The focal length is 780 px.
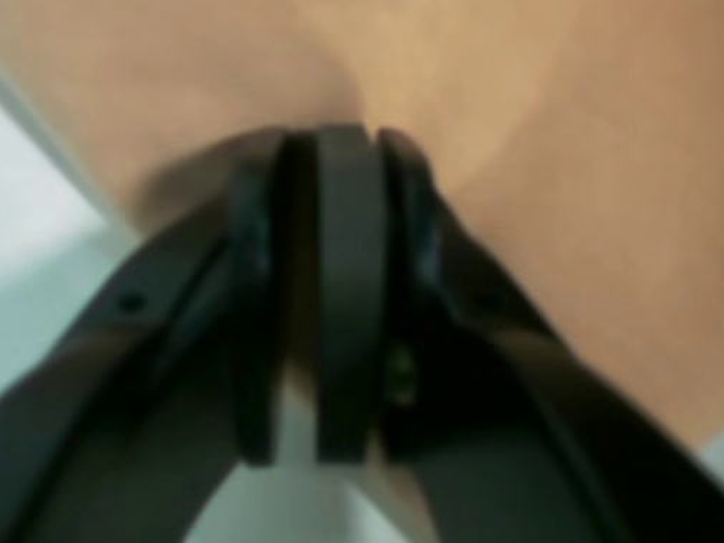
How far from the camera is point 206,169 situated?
11.5 centimetres

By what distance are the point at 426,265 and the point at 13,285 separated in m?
0.066

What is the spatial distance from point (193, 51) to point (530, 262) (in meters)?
0.061

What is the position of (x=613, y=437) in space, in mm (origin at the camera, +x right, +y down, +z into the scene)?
(21, 14, 68)

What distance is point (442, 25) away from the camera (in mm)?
121

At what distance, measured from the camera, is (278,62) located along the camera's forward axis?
115 mm

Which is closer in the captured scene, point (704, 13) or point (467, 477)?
point (467, 477)

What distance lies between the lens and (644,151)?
128 mm

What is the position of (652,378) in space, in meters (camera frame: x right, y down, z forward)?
(0.046, 0.017, 0.129)

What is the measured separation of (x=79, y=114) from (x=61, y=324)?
3.2 cm

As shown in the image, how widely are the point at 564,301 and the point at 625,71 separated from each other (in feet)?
0.129

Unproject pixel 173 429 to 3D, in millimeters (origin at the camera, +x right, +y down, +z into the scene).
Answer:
(-20, 17, 84)

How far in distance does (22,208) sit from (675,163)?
0.104 meters

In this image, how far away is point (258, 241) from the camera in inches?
3.48

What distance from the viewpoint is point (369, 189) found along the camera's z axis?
92mm

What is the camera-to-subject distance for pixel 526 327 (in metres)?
0.084

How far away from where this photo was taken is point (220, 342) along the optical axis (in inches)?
3.47

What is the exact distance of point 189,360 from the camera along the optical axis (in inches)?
3.25

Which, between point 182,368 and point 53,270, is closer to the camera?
point 182,368

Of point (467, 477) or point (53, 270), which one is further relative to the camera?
point (53, 270)
